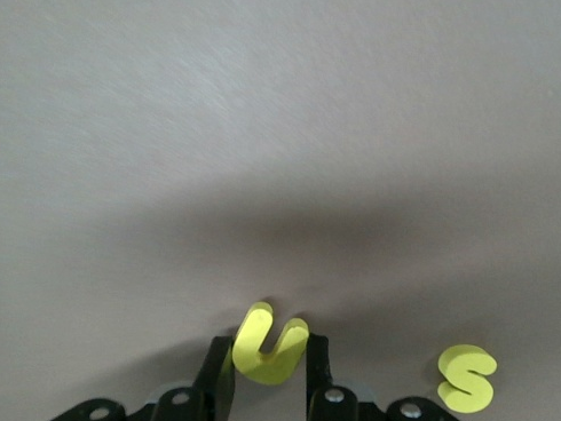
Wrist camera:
Question: What's the straight distance from point (x=368, y=177) over to point (x=473, y=79) in mm? No need to be exact. Tell me briefly.
Answer: Roughly 54 millimetres in a straight line.

Question: Range to point (x=286, y=24) in mm? No need to be exact. Tell me briefly.
Answer: Its depth is about 156 millimetres.

Question: Distance between point (x=286, y=24) and point (x=550, y=306) please
[mm] No need to be exact. Tell me briefly.
Answer: Straight line: 149 millimetres.

Question: Point (x=268, y=273) to point (x=108, y=316), how far in mm? No need to be exact. Tell me briefly.
Answer: Approximately 62 millimetres.

Question: At what distance from the camera does point (x=550, y=306) appear in mm? No need to be exact. Tell me briefly.
Answer: I'd say 172 millimetres.

